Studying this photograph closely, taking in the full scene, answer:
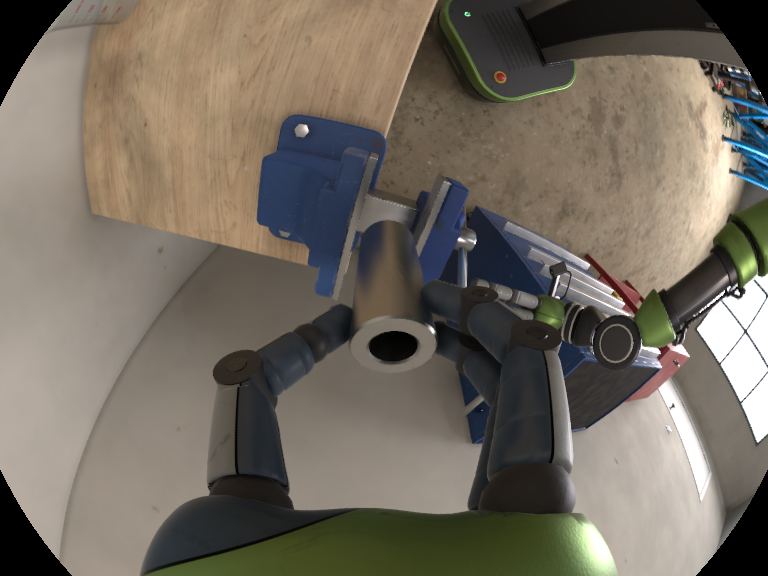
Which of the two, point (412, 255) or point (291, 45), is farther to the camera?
point (291, 45)

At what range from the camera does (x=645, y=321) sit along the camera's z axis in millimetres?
186

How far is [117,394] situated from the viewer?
0.393 meters

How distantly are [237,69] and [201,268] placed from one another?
92.2 centimetres

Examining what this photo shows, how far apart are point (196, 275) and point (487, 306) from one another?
3.612 feet

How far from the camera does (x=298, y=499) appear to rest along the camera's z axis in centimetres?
42.9

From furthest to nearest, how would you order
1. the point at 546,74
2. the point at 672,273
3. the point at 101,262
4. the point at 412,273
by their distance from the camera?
the point at 672,273 > the point at 546,74 > the point at 101,262 > the point at 412,273

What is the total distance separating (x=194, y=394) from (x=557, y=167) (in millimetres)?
1771

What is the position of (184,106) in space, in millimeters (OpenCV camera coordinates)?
(-274, -250, 211)

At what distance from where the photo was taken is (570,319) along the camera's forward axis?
0.292 m

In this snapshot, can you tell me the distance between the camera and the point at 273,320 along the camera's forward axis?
0.825 m

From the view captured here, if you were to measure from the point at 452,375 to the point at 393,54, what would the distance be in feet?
3.024

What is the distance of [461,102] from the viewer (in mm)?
882

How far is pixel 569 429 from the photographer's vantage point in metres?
0.038

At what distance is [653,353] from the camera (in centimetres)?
51.2

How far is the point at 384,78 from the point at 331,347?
0.285 meters

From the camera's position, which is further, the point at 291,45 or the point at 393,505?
the point at 393,505

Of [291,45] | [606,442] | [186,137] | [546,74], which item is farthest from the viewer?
[606,442]

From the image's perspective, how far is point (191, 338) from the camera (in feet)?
2.118

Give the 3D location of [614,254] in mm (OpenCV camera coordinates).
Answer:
(1675, -243, 1315)

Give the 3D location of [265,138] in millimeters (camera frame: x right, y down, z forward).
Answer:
(-148, -187, 258)

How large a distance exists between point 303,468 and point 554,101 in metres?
1.719

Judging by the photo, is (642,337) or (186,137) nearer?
(642,337)
